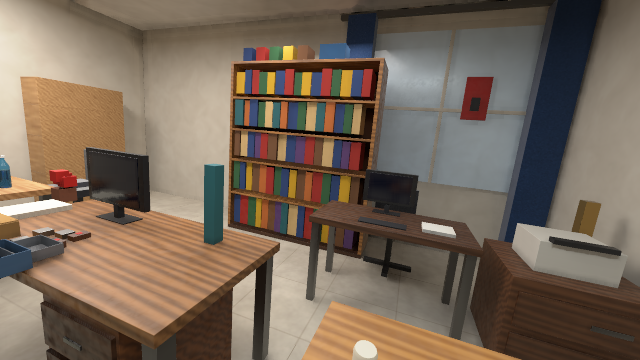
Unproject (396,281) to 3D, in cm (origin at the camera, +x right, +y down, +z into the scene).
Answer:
(76.6, 101.7, 250.1)

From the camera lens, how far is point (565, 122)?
8.191 ft

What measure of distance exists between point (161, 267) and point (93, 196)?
98.1cm

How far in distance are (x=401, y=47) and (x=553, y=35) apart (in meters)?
1.450

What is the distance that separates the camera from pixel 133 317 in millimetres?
803

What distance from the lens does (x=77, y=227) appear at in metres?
1.416

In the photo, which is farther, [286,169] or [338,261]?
[286,169]

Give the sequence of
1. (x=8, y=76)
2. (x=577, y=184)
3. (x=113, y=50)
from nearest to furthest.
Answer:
1. (x=577, y=184)
2. (x=8, y=76)
3. (x=113, y=50)

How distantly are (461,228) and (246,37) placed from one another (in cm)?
392.2

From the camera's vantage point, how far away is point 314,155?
2966 mm

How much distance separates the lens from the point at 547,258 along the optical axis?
5.007 ft

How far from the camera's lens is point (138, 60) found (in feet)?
15.091

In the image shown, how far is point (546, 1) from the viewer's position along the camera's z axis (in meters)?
2.501

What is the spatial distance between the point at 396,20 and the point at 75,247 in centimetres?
368.2

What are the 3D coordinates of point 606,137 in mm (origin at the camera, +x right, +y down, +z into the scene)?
(2327, -345, 2027)

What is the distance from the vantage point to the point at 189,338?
112.5 cm

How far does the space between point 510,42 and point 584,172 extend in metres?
1.540

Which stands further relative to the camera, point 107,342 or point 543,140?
point 543,140

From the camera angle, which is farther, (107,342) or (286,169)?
(286,169)

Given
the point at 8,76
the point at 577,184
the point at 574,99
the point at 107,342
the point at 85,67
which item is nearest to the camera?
the point at 107,342

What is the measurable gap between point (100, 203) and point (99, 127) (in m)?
2.816

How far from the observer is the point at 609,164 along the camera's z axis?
1.956 m

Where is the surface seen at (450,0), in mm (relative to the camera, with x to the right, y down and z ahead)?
(1480, -2036, 2832)
